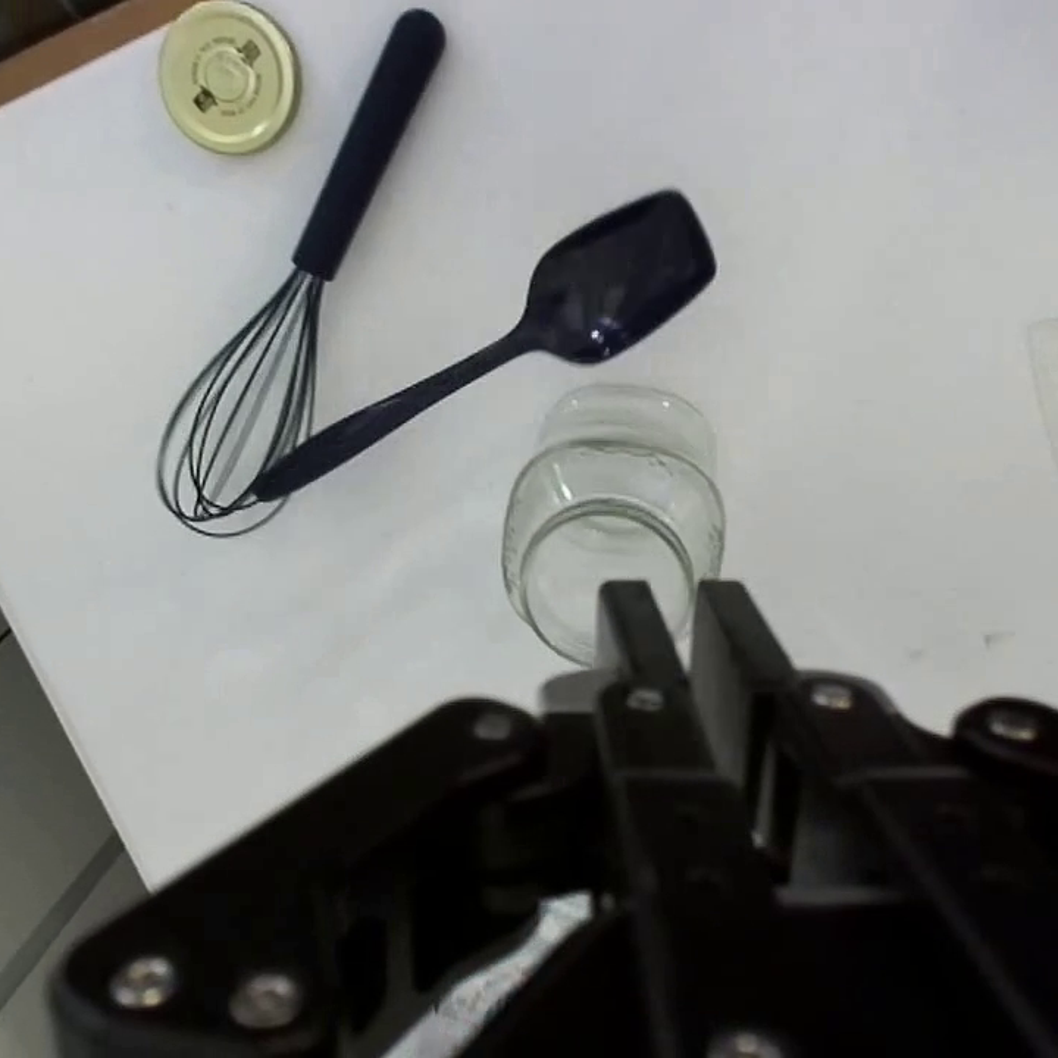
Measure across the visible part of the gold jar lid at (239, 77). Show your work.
Real size ≈ 6.6 cm
Opposite edges: (160, 77), (297, 77)
Size in the image = 297 - 160 = 137 px
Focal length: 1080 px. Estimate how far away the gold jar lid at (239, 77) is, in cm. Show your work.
Distance from the camera = focal length * real size / size in the image = 1080 * 6.6 / 137 = 52.0 cm
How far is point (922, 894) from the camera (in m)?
0.09
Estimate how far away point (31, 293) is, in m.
0.56
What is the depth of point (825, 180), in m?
0.48
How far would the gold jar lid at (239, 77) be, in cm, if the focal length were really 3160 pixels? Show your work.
Distance from the camera = focal length * real size / size in the image = 3160 * 6.6 / 137 = 152.2 cm
